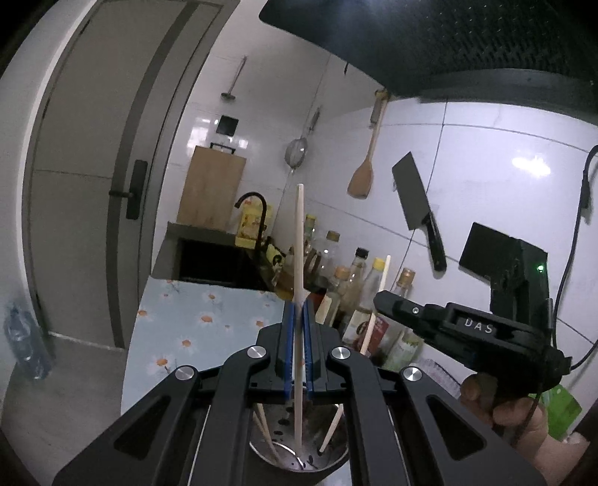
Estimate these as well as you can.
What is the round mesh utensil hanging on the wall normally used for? Straining or sifting food.
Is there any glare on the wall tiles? Yes, a few bright reflections.
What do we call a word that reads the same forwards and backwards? It is called a palindrome.
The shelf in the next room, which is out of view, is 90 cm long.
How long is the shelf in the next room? 90 cm.
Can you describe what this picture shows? A black gripper holds a thin wooden stick upright over a round container in a kitchen, with bottles, a sink and hanging utensils behind it, while a person's hand holds another black device at the right.
Looking at this photo, what's the depth of the black faucet at (264, 211)? About 990 mm
